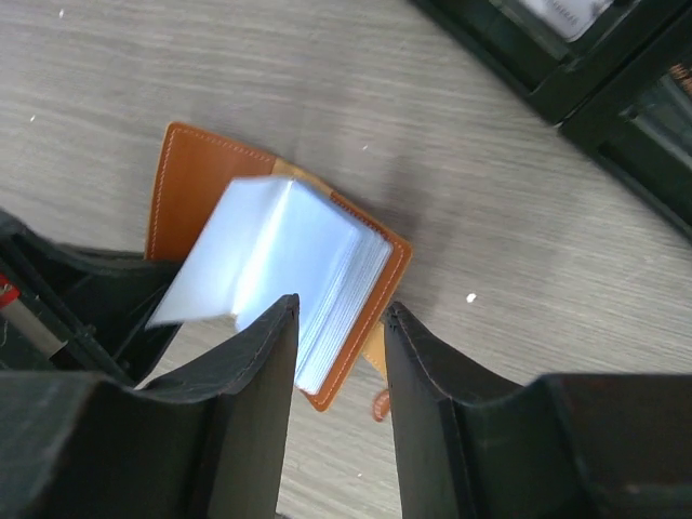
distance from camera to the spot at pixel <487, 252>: 21 centimetres
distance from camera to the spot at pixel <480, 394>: 7 centimetres
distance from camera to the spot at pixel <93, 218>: 29 centimetres
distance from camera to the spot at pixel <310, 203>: 22 centimetres
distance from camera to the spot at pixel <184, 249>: 23 centimetres
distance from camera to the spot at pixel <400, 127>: 21 centimetres
